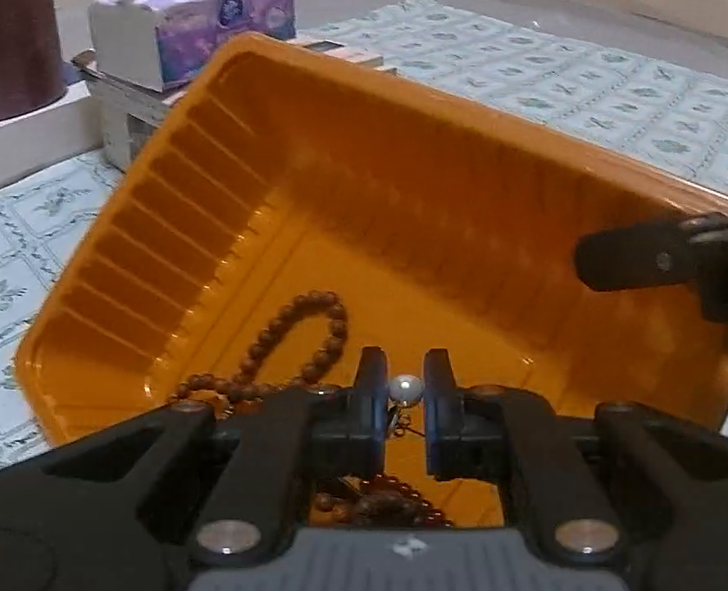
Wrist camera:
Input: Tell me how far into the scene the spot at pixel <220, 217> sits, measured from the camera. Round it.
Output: 12 inches.
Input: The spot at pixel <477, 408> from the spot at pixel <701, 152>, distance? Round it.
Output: 24 inches.
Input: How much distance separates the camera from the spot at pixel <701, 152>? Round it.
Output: 23 inches.
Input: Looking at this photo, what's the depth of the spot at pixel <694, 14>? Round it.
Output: 42 inches.
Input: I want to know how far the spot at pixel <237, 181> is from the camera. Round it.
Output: 12 inches.
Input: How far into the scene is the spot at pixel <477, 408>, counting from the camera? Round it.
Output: 4 inches.
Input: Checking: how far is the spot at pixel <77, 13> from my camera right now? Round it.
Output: 46 inches.
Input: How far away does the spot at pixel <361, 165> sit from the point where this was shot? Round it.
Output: 11 inches.
